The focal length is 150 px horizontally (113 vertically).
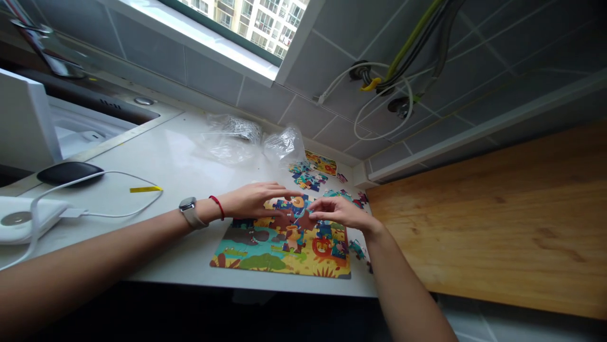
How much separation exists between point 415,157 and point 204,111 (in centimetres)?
69.2

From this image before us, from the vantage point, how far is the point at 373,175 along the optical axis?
553mm

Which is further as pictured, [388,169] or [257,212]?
[388,169]

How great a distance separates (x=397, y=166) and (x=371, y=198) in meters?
0.186

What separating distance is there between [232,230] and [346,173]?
1.575 feet

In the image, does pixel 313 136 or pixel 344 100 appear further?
pixel 313 136

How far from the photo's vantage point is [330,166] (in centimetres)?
59.3

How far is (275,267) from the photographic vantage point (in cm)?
29.0

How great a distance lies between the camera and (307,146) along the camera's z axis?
60.3 cm

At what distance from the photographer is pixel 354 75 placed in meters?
0.366

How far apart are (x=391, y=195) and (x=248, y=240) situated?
0.465 metres

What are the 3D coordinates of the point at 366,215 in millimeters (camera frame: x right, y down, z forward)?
(137, 131, 296)

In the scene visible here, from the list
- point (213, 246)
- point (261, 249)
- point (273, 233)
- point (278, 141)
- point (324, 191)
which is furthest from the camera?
point (324, 191)

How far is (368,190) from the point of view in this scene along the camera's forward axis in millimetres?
589

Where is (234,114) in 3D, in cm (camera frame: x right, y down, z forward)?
(-21.1, -22.5, 48.2)

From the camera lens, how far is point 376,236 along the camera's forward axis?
0.921 feet

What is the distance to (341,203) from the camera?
0.313m

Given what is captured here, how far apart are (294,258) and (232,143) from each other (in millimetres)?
426

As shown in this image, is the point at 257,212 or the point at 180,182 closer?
the point at 257,212

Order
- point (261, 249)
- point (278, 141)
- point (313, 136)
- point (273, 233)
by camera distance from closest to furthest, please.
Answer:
point (261, 249) → point (273, 233) → point (278, 141) → point (313, 136)

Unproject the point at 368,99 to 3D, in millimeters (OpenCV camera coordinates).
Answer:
(194, -250, 414)

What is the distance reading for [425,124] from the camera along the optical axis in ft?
1.553

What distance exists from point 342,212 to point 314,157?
32.9 centimetres
